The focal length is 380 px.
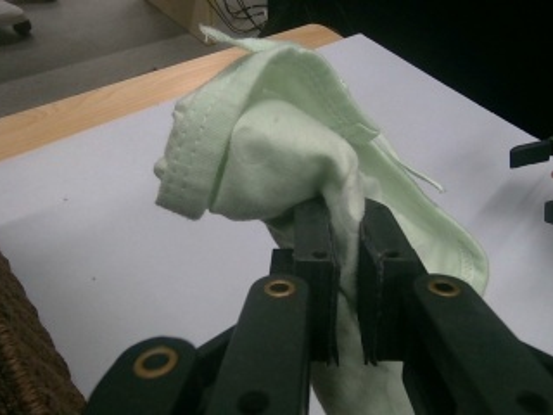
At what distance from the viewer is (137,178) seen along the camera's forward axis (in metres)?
0.394

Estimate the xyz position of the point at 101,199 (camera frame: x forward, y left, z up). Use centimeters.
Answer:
(37.4, 16.9, 0.7)

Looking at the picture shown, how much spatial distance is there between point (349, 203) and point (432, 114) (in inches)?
19.53

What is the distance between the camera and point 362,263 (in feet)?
0.283

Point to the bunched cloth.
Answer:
(279, 165)

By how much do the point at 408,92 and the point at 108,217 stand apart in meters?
0.448

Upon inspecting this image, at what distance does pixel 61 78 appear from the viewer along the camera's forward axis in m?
1.470

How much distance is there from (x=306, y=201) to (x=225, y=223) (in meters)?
0.273

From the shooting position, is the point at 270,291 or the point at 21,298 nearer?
the point at 270,291

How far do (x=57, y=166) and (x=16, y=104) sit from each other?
3.988ft

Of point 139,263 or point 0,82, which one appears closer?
point 139,263

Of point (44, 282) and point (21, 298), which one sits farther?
point (44, 282)

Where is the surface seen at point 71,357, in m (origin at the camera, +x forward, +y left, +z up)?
(0.281, 0.149, -0.109)

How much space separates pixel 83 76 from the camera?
1.490 meters

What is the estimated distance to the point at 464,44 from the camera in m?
0.862

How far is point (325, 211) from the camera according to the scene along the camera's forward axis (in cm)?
9.6

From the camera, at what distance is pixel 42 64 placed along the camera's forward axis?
150.7 centimetres

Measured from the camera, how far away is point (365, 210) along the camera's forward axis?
0.325ft
